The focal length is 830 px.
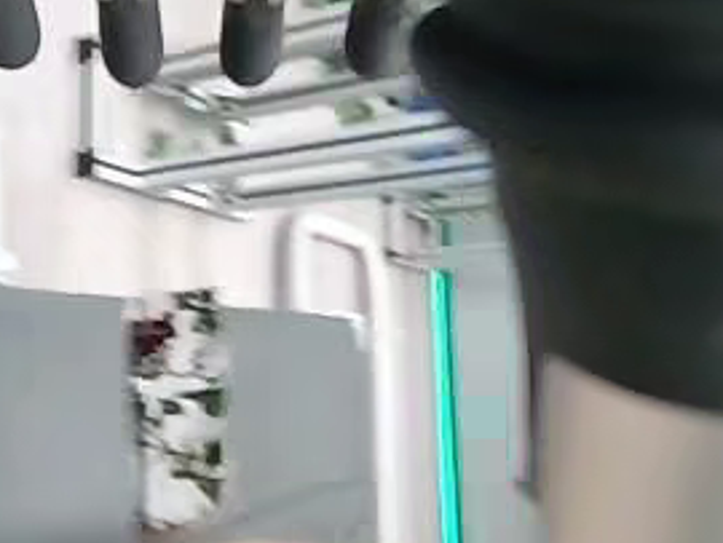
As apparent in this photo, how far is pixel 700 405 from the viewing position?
70mm

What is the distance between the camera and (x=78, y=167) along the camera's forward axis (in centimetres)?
125.4

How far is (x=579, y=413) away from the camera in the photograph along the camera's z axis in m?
0.08

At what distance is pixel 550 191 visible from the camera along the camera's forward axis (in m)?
0.07

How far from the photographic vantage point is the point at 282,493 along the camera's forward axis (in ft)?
2.02

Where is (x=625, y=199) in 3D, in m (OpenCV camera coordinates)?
(0.018, -0.005, 0.063)

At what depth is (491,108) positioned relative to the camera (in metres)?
0.07

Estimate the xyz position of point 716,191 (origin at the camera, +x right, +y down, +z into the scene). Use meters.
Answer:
(0.023, -0.005, 0.060)

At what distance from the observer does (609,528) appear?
3.11 inches

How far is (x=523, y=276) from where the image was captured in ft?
0.25

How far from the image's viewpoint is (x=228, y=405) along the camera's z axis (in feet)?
1.83
